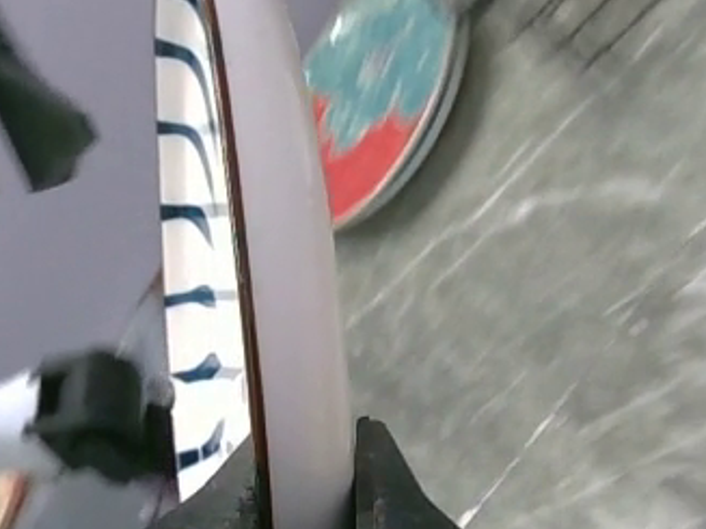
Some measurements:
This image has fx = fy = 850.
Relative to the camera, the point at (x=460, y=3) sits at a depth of 64 cm.
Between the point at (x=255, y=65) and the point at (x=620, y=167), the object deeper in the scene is the point at (x=620, y=167).
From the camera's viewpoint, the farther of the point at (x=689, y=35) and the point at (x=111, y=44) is the point at (x=111, y=44).
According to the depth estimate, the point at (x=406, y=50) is 64 cm from the camera.
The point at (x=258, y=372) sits 11 cm from the camera.
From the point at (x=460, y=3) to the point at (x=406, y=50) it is 5 cm.
